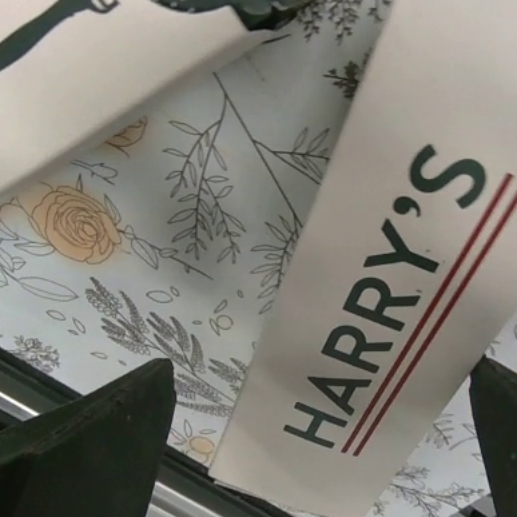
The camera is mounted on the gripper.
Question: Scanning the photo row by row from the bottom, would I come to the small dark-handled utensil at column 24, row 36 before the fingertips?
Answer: no

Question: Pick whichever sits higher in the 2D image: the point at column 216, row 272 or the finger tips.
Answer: the point at column 216, row 272

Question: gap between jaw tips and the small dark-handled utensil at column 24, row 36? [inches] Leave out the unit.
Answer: 4.0

